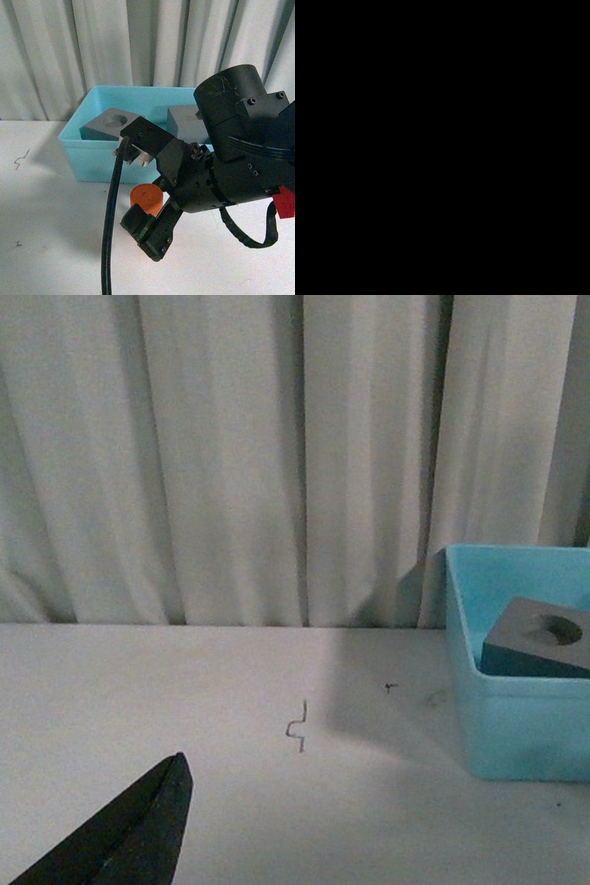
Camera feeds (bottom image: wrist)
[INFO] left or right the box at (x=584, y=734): right
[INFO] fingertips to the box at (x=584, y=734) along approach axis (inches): 10.2
